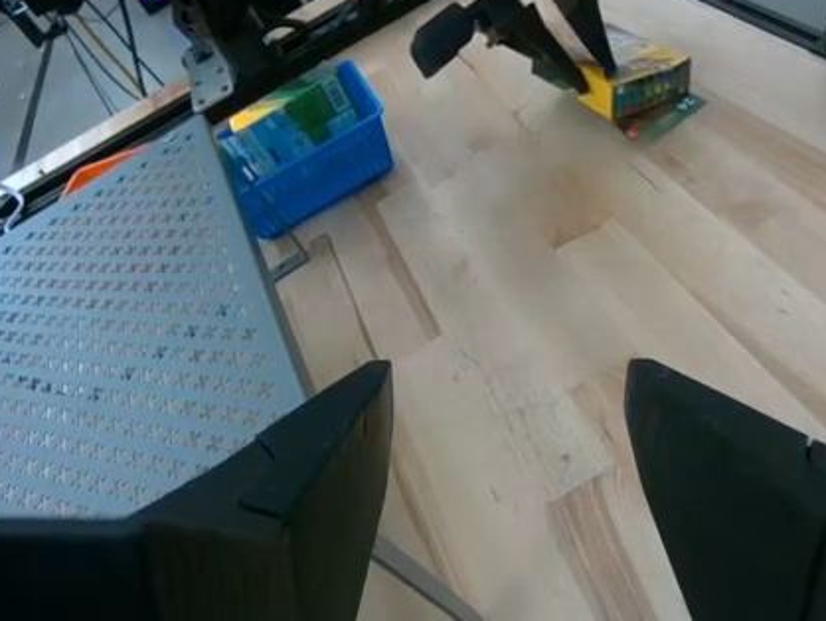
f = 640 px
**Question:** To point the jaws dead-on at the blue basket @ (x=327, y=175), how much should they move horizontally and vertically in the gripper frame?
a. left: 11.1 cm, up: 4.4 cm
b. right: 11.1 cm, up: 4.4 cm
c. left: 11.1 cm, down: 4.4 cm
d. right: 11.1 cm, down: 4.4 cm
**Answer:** c.

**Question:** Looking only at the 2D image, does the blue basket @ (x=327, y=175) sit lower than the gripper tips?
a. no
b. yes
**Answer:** a.

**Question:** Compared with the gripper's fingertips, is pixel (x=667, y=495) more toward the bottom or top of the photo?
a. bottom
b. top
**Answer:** a.

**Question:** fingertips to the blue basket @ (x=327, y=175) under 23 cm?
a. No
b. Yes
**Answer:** a.

